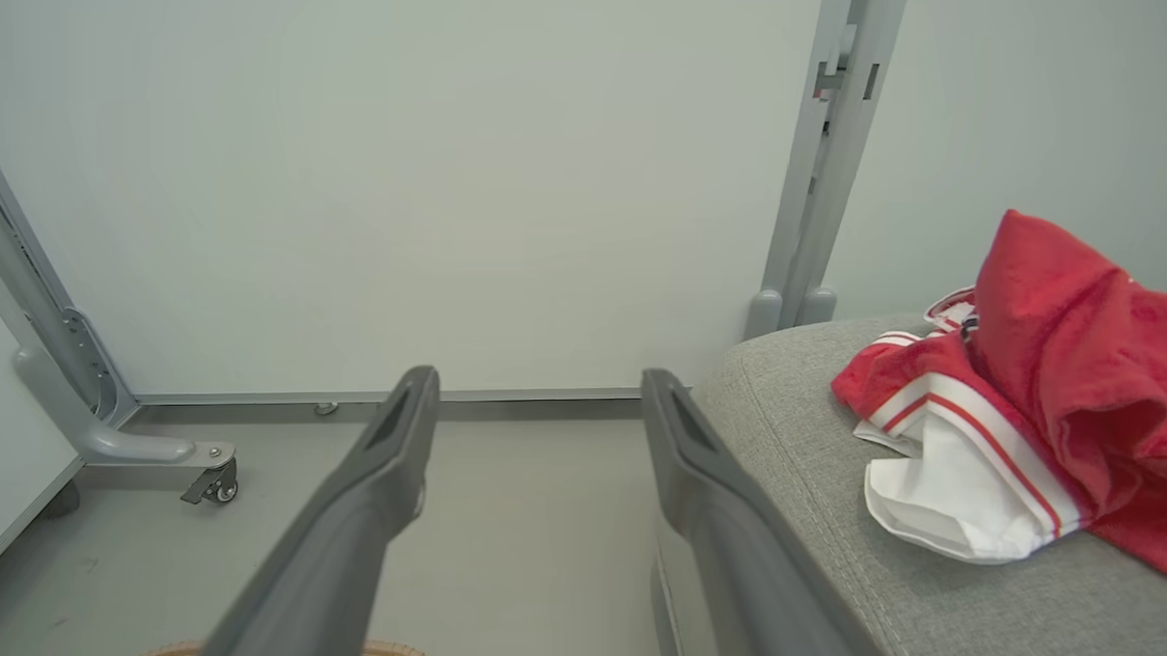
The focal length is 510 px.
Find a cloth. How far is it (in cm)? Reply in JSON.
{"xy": [1032, 401], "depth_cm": 19.8}
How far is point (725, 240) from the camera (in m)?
0.625
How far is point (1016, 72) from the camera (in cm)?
50.2
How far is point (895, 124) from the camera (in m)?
0.543
